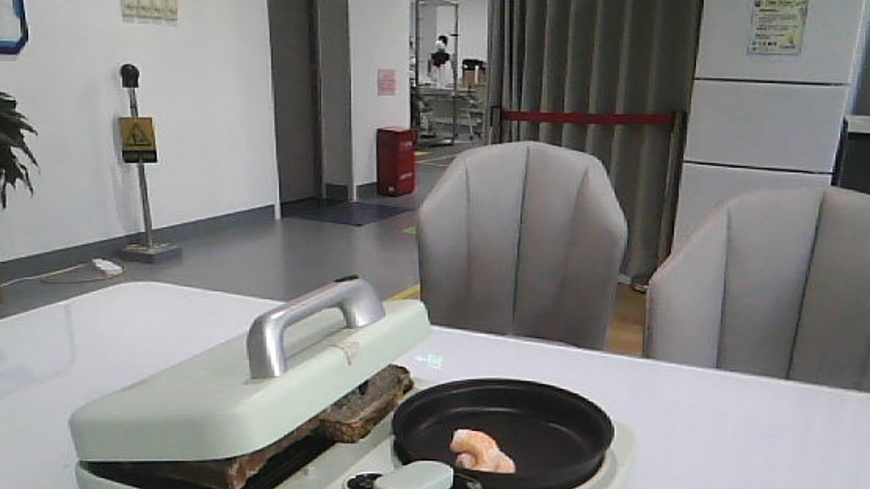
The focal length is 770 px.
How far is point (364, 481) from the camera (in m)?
0.478
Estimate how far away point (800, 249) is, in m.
1.302
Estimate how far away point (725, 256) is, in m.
1.311
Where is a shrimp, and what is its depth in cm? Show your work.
Pixel: (477, 449)
Endpoints: (450, 446), (505, 454)
Apparent span = sqrt((505 - 450)^2 + (454 - 446)^2) = 56 px
True span: about 4.0 cm
Distance from the camera = focal length * true span / apparent span = 770 * 4.0 / 56 = 55.0 cm
